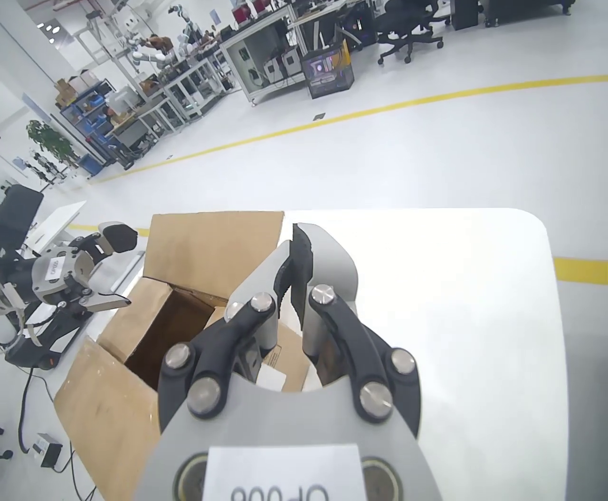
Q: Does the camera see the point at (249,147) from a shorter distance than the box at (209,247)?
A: No.
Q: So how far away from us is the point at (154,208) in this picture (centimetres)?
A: 251.9 centimetres.
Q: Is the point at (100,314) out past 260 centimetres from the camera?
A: No.
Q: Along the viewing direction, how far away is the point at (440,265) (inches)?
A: 14.2 inches.
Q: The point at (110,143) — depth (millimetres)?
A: 4387 millimetres.
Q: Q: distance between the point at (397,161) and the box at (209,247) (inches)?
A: 59.1 inches.
